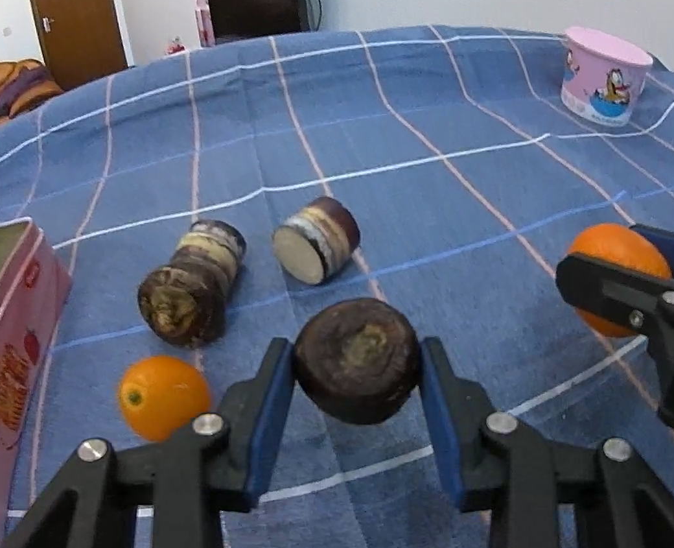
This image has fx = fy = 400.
If I'm looking through this camera, how far away is the spot at pixel (639, 157)? A rough figure will do.
Answer: ~0.27 meters.
Give me the depth of the spot at pixel (249, 262). A rough figure will do.
Answer: ~0.21 meters.
Could you estimate how much farther the spot at pixel (597, 227) is from the camera than the spot at pixel (632, 305)? A rough figure will do.
Answer: ~0.04 meters.
how about the spot at pixel (373, 147), is it farther than 0.2 meters from the camera
Answer: Yes.
Can you see whether the spot at pixel (70, 439) or the spot at pixel (91, 65) is farther from the camera?
Answer: The spot at pixel (91, 65).
Using depth, how far is the spot at pixel (249, 262) from the spot at pixel (373, 147)? A rough figure will do.
Answer: ~0.14 meters.
